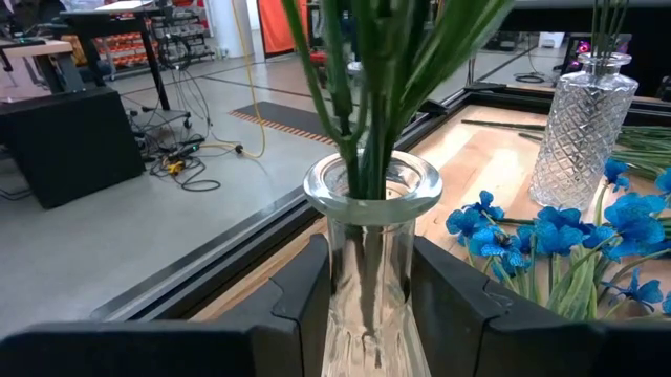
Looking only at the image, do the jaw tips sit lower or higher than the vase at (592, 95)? In the image, the jaw tips appear lower than the vase at (592, 95).
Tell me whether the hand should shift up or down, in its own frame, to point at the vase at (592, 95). You'd move up.
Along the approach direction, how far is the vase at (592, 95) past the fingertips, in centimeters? Around 17.6 cm to go.
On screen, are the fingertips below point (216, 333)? No.
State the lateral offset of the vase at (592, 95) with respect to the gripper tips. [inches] 7.4 in to the right.
